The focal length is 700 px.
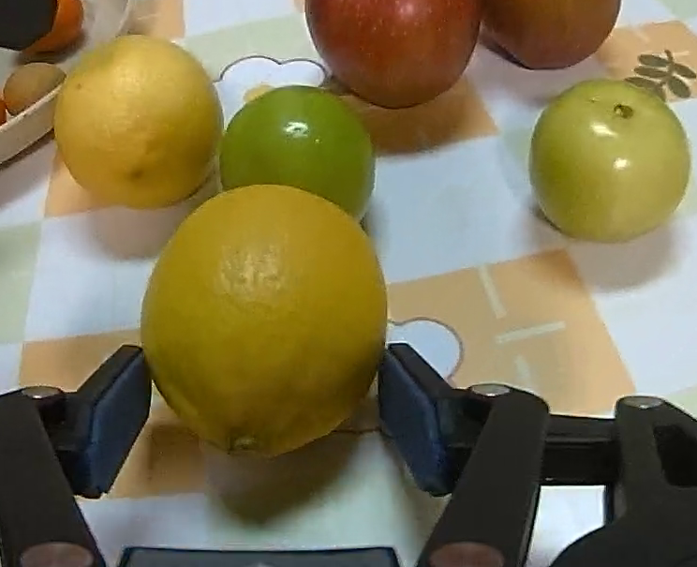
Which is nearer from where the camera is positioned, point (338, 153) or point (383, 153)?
point (338, 153)

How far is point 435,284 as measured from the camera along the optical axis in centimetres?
19.8

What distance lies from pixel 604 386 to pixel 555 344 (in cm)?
1.8

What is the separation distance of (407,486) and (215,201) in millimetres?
80

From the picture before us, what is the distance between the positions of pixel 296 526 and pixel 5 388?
9.7cm

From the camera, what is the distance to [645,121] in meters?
0.171

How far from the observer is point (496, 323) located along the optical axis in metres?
0.188

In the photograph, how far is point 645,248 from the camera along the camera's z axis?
0.643 feet

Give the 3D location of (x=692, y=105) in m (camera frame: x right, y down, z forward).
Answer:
(0.131, -0.062, 0.234)

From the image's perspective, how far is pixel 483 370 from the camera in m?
0.178

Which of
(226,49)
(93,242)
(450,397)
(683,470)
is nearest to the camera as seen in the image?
(683,470)

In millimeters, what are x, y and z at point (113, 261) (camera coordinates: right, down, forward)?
(-75, -6, 217)

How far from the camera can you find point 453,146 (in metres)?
0.235

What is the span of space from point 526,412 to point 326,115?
119 mm

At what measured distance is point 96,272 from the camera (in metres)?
0.215

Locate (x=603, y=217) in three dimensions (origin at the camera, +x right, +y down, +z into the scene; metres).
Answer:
(0.068, -0.016, 0.177)

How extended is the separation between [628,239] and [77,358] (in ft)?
0.529

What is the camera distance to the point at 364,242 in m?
0.140

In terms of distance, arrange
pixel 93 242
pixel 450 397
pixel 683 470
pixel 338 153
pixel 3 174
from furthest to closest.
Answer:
1. pixel 3 174
2. pixel 93 242
3. pixel 338 153
4. pixel 450 397
5. pixel 683 470

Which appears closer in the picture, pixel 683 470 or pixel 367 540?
pixel 683 470

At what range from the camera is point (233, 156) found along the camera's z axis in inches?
7.61

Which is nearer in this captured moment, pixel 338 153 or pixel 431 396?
pixel 431 396

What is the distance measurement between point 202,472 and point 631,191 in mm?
129
